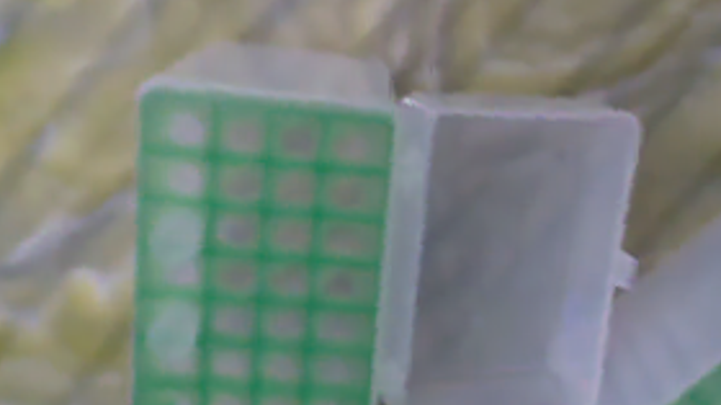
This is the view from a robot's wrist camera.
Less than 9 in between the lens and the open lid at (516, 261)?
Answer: no
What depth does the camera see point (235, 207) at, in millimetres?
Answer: The range from the camera to point (235, 207) is 415 mm.
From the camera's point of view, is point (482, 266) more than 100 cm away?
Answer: no
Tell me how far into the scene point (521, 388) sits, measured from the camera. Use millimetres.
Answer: Along the camera's viewing axis, point (521, 388) is 485 mm out.
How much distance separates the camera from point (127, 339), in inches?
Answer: Seen from the camera, point (127, 339) lies at a depth of 22.3 in.
